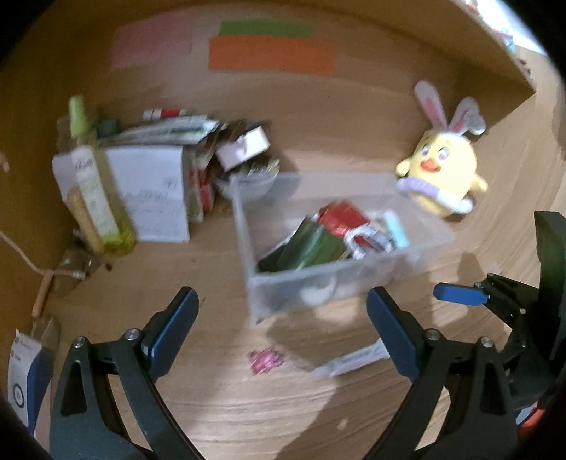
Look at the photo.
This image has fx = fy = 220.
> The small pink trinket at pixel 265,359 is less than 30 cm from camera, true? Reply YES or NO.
YES
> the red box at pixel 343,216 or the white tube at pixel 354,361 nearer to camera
the white tube
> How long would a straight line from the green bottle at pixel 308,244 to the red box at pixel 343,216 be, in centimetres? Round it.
13 cm
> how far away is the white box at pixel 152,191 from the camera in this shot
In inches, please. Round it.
9 in
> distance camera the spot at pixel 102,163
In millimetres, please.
177 mm
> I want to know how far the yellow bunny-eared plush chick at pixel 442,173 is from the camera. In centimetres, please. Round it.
31 cm
